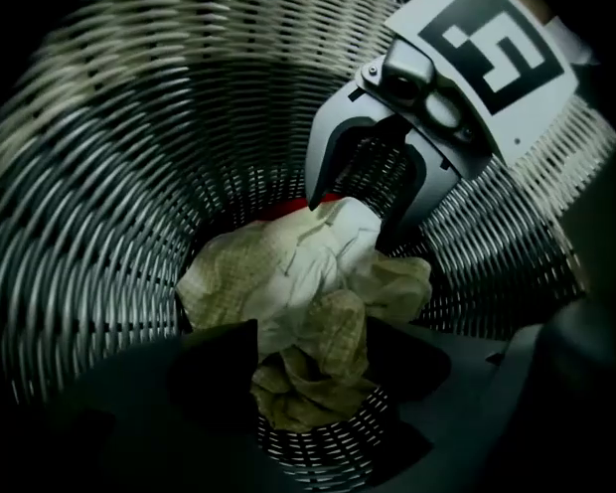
What's the distance to the spot at pixel (260, 132) from the camera position?
Approximately 138 millimetres

How much more remote from the camera is the spot at pixel (240, 282) than the spot at pixel (342, 130)?
Approximately 47 millimetres

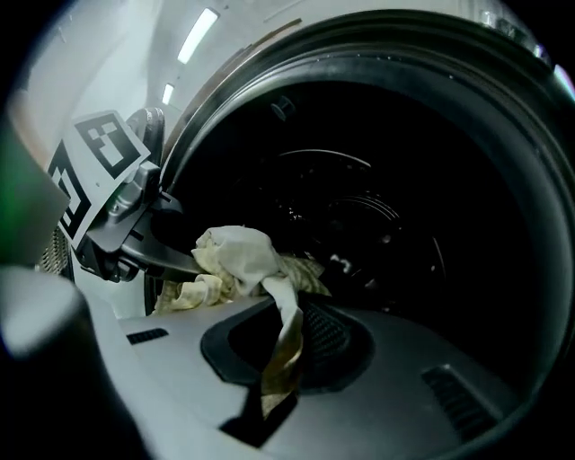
What's the distance to the spot at pixel (331, 336) from the camera position?
Approximately 65 millimetres

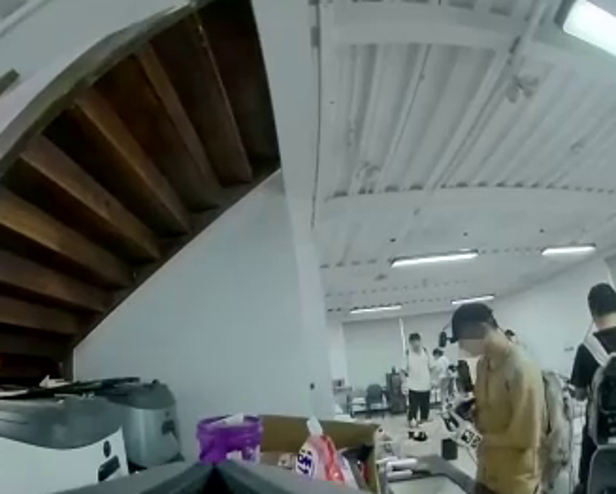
What's the distance to the spot at pixel (21, 481) from the camera position?
Approximately 268 millimetres

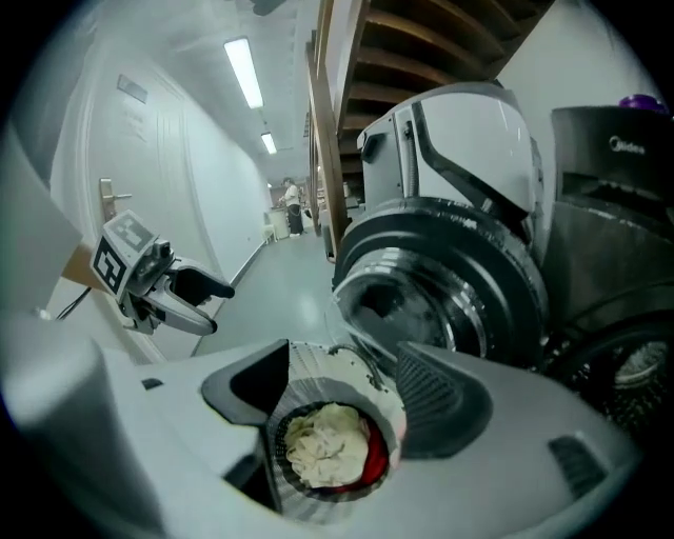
What's the distance to the spot at pixel (298, 356) from the camera position?
Approximately 370 millimetres

